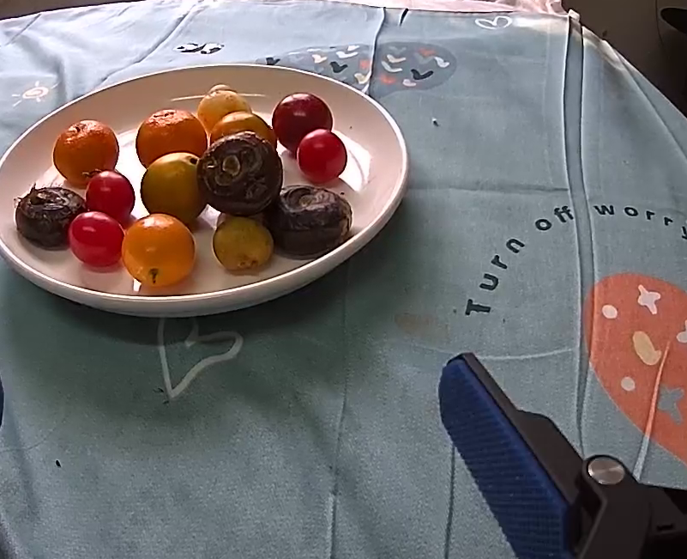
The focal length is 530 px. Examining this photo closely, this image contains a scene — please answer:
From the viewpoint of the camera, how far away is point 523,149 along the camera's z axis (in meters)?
0.335

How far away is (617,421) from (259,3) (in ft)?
1.925

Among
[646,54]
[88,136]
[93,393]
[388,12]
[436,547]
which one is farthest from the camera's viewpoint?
[646,54]

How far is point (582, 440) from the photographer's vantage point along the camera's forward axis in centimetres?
19.5

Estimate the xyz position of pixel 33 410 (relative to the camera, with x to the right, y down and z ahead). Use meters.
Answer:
(-0.134, 0.063, 0.202)

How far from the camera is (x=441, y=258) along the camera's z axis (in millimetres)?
274

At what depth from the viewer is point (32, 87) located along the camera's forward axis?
0.407 meters

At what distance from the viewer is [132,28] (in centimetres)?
54.3

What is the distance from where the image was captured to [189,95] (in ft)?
1.229

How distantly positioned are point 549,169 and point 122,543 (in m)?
0.310

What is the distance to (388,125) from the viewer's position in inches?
12.67

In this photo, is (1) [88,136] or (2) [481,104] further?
(2) [481,104]

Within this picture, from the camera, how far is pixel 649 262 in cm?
26.1

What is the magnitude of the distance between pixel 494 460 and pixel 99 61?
53.2 cm

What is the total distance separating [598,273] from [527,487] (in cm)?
20.5

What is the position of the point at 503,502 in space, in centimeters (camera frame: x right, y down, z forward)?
(3.2, 4.2, 9.0)

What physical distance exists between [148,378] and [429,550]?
139 mm

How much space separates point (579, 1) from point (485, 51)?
80.3cm

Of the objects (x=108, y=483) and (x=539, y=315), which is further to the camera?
(x=539, y=315)

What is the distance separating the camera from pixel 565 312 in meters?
0.242

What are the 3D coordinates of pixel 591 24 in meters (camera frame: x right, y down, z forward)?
(0.611, -0.551, 1.033)

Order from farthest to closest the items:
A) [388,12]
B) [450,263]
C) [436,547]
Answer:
1. [388,12]
2. [450,263]
3. [436,547]

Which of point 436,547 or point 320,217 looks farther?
point 320,217
